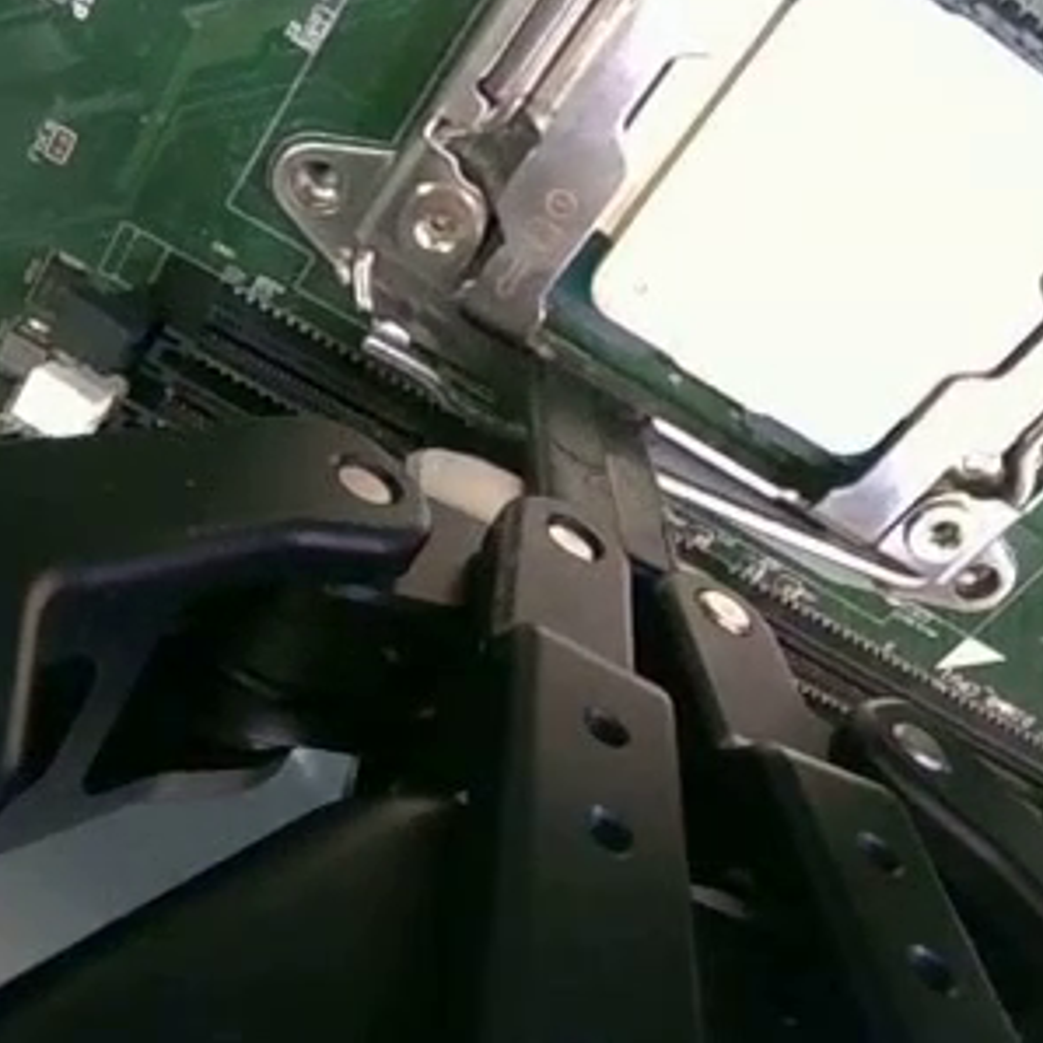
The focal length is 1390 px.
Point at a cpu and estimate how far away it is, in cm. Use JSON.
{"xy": [880, 190], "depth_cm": 13.9}
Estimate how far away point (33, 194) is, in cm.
15.1
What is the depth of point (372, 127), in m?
0.145
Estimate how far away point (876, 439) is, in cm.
15.6
